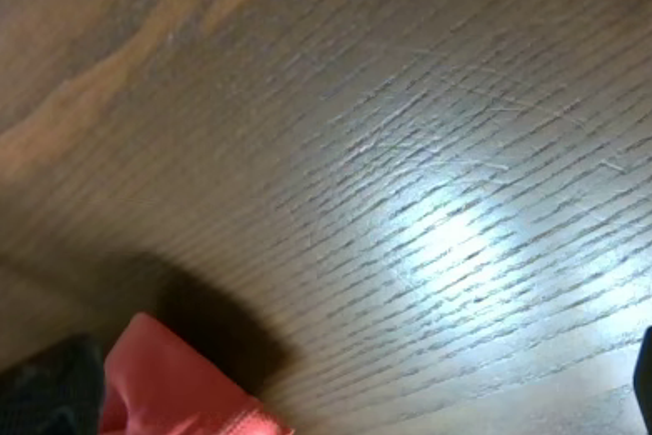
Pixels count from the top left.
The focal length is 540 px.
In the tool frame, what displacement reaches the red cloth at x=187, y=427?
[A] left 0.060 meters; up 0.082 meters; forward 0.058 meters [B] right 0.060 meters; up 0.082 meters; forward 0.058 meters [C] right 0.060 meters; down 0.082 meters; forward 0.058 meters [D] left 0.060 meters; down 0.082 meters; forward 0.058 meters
[D]
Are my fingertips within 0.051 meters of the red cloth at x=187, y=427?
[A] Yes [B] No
[B]
